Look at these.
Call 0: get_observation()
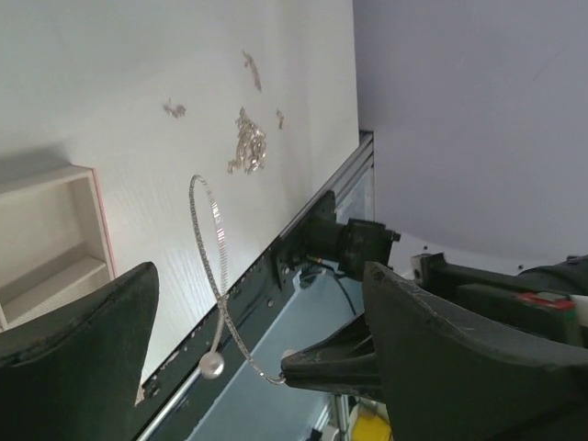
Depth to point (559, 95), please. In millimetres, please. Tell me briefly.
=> 654 mm.
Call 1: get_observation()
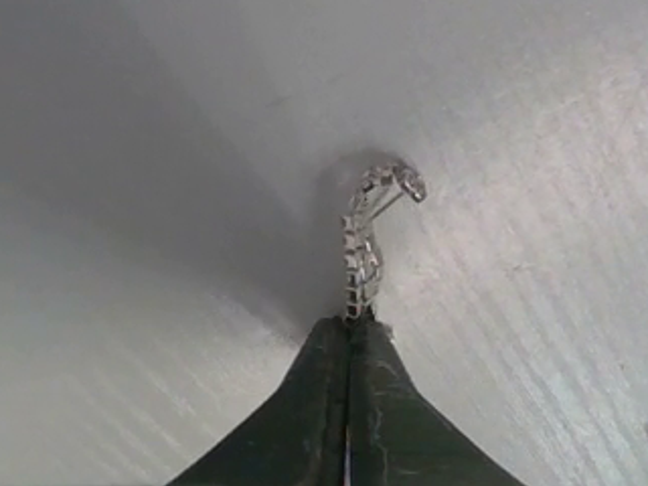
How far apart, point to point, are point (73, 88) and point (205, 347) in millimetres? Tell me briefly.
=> That's roughly 50 mm.
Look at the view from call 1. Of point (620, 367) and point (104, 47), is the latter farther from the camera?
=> no
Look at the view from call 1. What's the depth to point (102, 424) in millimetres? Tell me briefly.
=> 159 mm or so.
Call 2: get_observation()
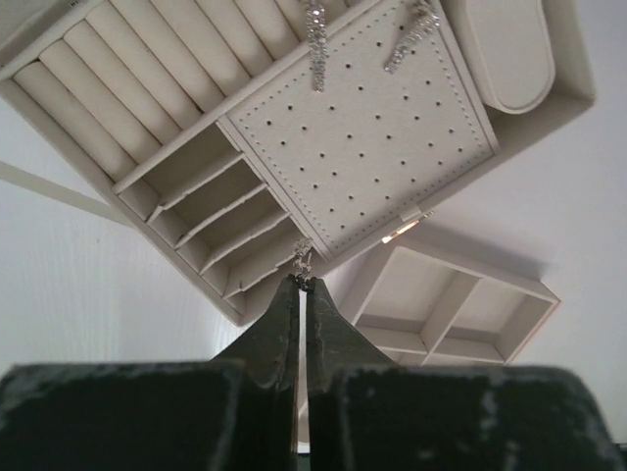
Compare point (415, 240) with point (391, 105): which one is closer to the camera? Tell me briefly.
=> Going with point (391, 105).
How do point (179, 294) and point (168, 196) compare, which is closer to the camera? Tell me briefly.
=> Point (168, 196) is nearer the lens.
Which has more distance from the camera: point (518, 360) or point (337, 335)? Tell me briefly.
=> Point (518, 360) is farther.
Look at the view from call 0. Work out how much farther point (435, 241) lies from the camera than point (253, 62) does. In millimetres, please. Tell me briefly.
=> Approximately 462 mm.
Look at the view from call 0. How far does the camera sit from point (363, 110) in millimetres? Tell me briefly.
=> 822 mm or so.
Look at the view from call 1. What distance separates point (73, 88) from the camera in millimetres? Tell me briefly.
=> Depth: 125 mm.
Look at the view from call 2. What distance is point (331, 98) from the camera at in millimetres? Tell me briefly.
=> Close to 199 mm.
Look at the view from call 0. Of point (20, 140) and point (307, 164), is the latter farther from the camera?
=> yes
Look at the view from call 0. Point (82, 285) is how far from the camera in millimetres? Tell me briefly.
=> Somewhere near 300 mm.
